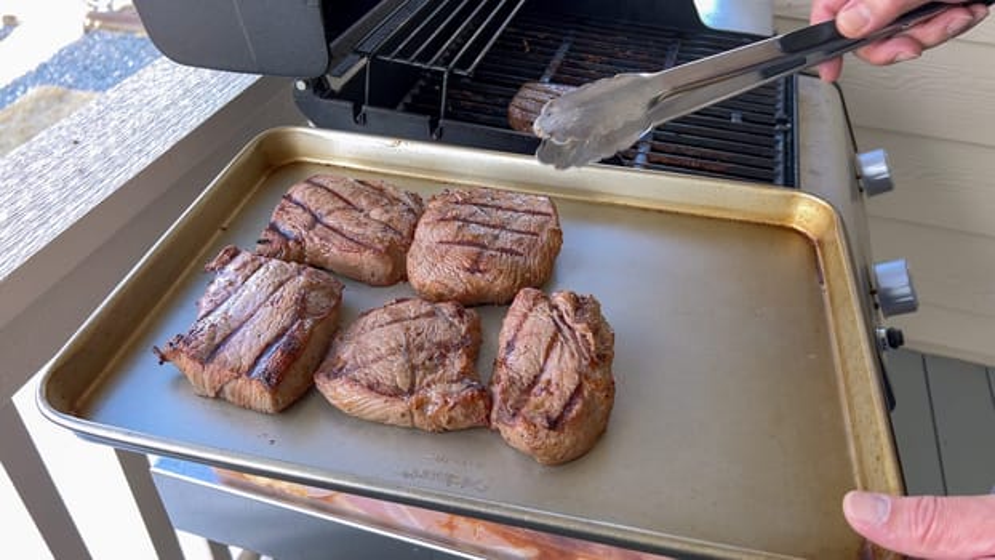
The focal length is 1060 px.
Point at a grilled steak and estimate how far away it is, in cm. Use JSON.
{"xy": [258, 330], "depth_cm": 62.5}
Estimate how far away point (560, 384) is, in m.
0.596
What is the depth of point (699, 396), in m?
0.621
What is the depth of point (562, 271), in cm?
70.2
